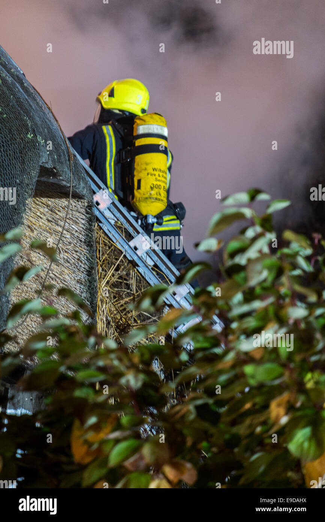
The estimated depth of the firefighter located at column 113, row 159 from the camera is 3.83 m.
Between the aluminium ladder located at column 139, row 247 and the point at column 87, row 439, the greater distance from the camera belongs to the aluminium ladder located at column 139, row 247.
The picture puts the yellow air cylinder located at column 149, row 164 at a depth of 3.57 m.
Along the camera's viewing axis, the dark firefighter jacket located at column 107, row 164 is 3.81 m out.
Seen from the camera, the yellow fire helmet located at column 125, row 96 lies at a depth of 4.14 m.
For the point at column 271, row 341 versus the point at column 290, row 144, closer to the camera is the point at column 271, row 341.
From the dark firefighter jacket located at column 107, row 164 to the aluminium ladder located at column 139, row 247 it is 0.68 m.
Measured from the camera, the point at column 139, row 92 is 4.17 m away.
